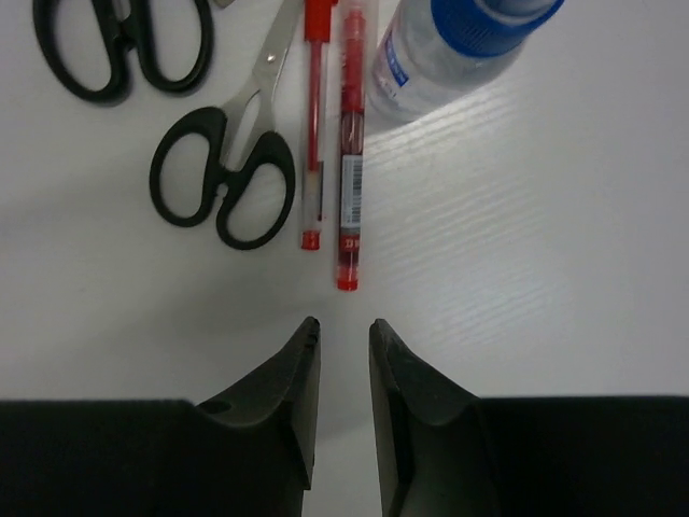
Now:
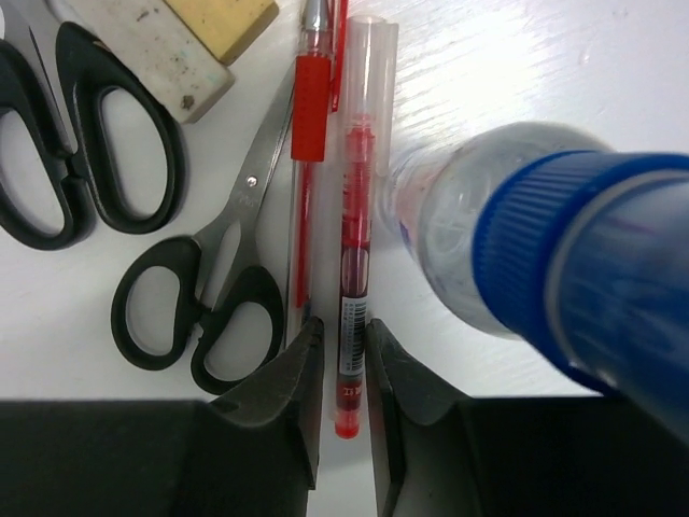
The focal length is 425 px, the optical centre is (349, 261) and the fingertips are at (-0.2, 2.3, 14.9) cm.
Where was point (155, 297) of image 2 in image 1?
[186, 159]
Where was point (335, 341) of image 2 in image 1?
[336, 198]
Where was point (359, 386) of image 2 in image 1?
[357, 239]
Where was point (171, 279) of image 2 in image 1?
[202, 144]
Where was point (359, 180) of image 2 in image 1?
[354, 55]
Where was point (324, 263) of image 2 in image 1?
[329, 130]
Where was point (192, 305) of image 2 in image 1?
[218, 168]
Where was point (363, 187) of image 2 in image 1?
[357, 61]
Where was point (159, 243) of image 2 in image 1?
[192, 112]
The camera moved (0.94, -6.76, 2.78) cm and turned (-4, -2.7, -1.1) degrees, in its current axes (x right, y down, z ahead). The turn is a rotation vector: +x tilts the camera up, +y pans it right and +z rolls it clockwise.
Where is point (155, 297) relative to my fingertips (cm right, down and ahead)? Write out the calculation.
In image 1: (186, 159)
Lens distortion: small
With the camera's turn undone = (186, 159) rotated by (4, 2.7, 1.1) degrees = (208, 126)
Disparity in y = 126 - 297 = -171 px
Pixels from centre = 126 - 261 = -135 px
Depth = (focal length × move down - pixels from centre × move ahead) / disparity = (425 × (-6.76) - (-135) × 2.78) / (-171) = (-2873 - (-375.3)) / (-171) = -2497.7 / (-171) = 14.6 cm
Right of the camera = (x - centre x) × depth / focal length = (155 - 349) × 14.6 / 425 = -6.7 cm
Down from the camera = (y - centre y) × depth / focal length = (297 - 261) × 14.6 / 425 = 1.2 cm
Offset = (right, down, depth) - fingertips = (-6.7, 1.2, 14.6) - (-0.2, 2.3, 14.9) = (-6.5, -1.1, -0.3) cm
Is that point where the fingertips would close? no
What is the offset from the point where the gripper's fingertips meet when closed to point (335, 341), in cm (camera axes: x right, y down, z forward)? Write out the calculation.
In image 1: (336, 198)
Lens distortion: small
With the camera's turn undone = (336, 198) rotated by (4, 2.7, 1.1) degrees = (358, 167)
Disparity in y = 167 - 341 = -174 px
Pixels from centre = 167 - 261 = -94 px
Depth = (focal length × move down - pixels from centre × move ahead) / disparity = (425 × (-6.76) - (-94) × 2.78) / (-174) = (-2873 - (-261.32)) / (-174) = -2611.68 / (-174) = 15.0 cm
Right of the camera = (x - centre x) × depth / focal length = (335 - 349) × 15.0 / 425 = -0.5 cm
Down from the camera = (y - centre y) × depth / focal length = (341 - 261) × 15.0 / 425 = 2.8 cm
Offset = (right, down, depth) - fingertips = (-0.5, 2.8, 15.0) - (-0.2, 2.3, 14.9) = (-0.3, 0.5, 0.1) cm
Is that point where the fingertips would close? yes
